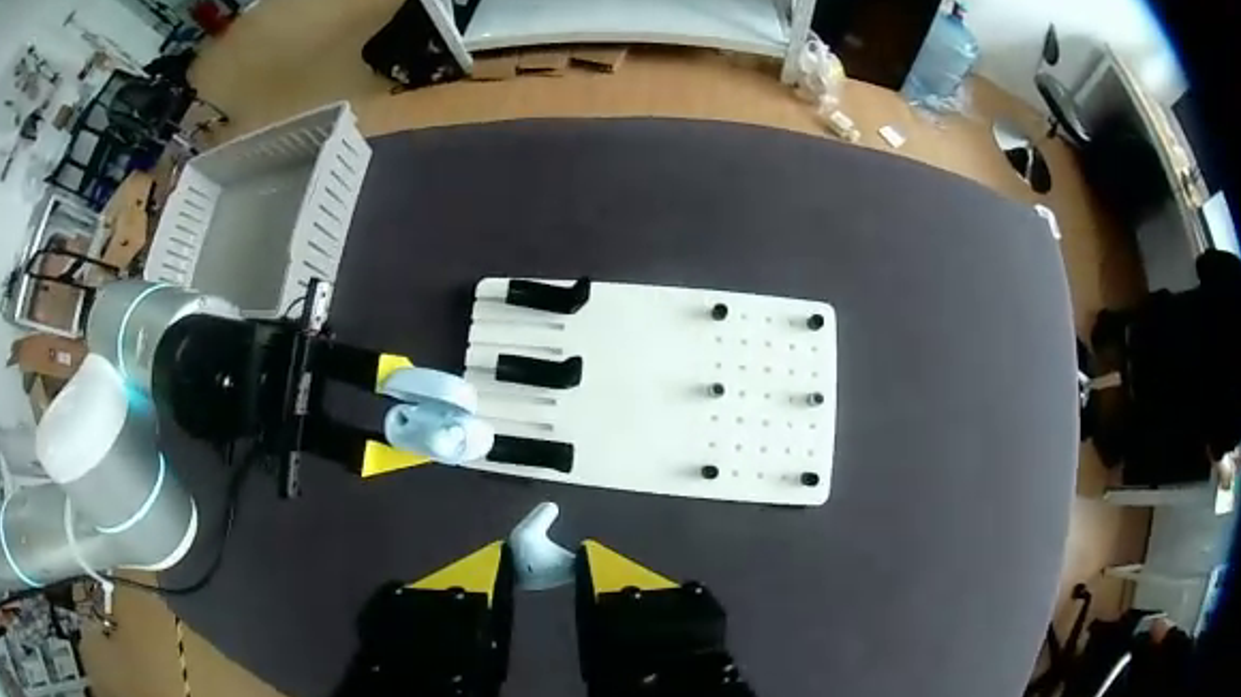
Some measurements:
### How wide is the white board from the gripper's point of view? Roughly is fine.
158mm.

